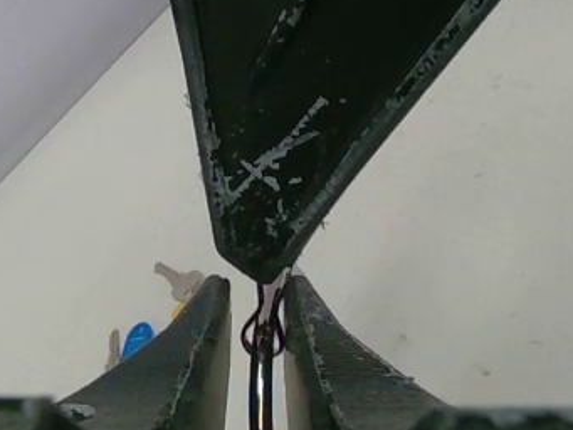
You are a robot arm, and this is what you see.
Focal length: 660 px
Which of these two is further from the camera: point x=274, y=96, point x=414, y=125? -> point x=414, y=125
Which of these two is further from the camera: point x=323, y=44, point x=541, y=224? -> point x=541, y=224
Which of these two is further from the camera: point x=84, y=382, point x=392, y=341? -> point x=84, y=382
Q: distance between point x=274, y=96 and point x=414, y=125? Report lengths in cm. -> 38.8 centimeters
